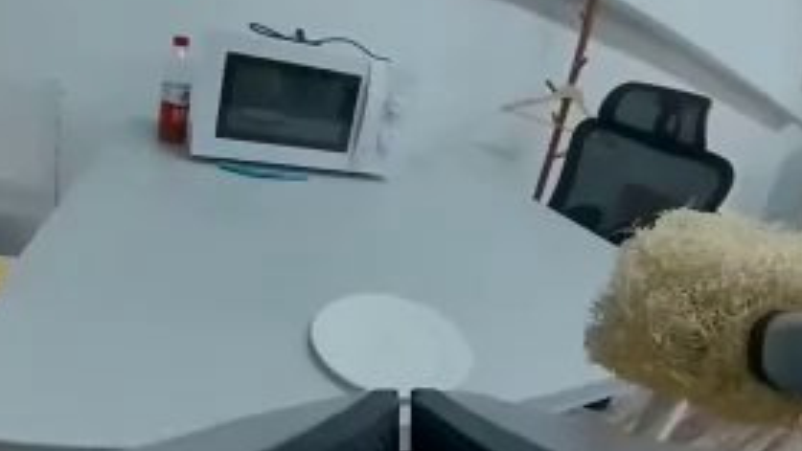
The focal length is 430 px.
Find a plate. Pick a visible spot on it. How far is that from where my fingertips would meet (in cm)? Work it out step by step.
Where the fingertips would meet: pixel (430, 381), depth ≈ 11.0 cm
Plate: pixel (389, 340), depth ≈ 40.0 cm
Ahead = object depth − fingertip depth = 40.0 − 11.0 = 29.0 cm
Right of the fingertips ≈ -1.8 cm
Down from the fingertips ≈ 9.8 cm
Total distance = √(ahead² + right² + down²) = √(29.0² + (-1.8)² + 9.8²) = 30.7 cm
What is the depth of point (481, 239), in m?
0.728
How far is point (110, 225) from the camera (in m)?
0.474
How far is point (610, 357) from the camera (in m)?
0.138
